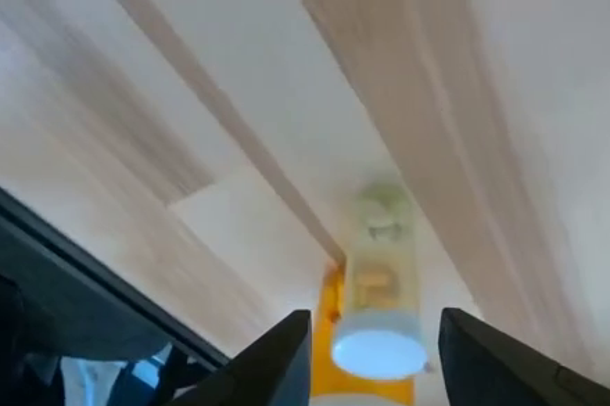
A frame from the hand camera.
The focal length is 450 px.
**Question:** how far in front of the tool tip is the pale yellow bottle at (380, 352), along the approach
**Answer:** 0.8 in.

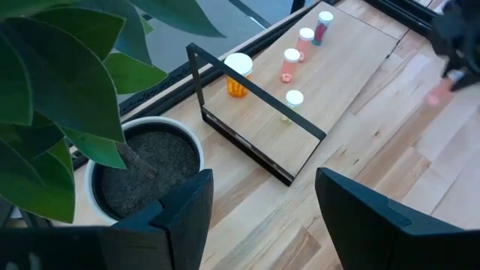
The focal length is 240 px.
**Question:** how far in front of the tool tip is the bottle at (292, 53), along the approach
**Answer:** 13.1 in.

